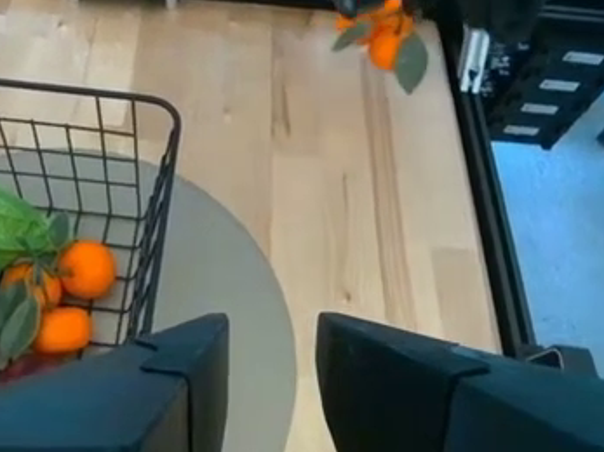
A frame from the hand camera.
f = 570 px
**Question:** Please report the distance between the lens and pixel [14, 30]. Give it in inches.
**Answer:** 22.1 inches

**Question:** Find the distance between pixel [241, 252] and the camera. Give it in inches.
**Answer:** 18.9 inches

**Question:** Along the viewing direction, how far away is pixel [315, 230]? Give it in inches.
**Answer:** 20.0 inches

